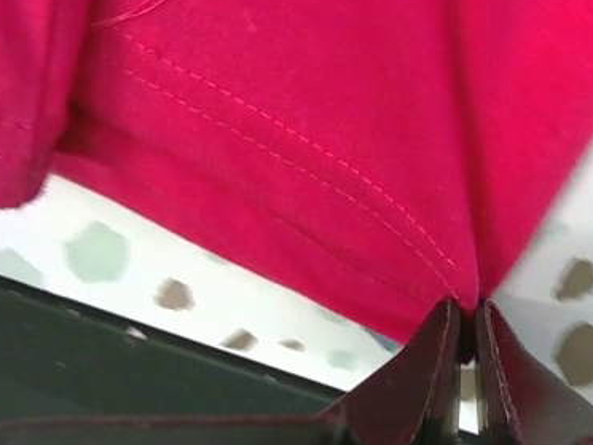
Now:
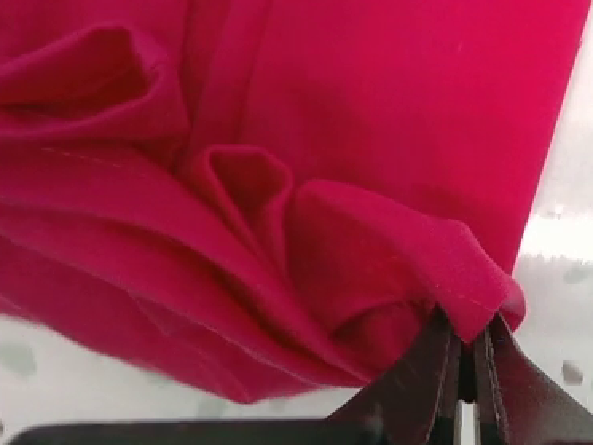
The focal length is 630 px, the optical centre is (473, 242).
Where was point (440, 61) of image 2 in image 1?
out of view
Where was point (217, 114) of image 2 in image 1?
out of view
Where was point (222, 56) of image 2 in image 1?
out of view
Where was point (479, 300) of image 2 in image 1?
moved
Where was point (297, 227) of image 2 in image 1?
out of view
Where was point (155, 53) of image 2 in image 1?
out of view
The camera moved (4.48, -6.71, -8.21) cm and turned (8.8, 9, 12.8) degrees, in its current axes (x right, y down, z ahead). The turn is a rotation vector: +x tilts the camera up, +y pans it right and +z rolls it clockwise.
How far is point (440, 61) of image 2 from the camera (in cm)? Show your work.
Match in image 1: out of view, so can't triangulate
Depth ≈ 18.0 cm
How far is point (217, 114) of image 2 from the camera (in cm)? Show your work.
Match in image 1: out of view, so can't triangulate
Depth ≈ 17.6 cm
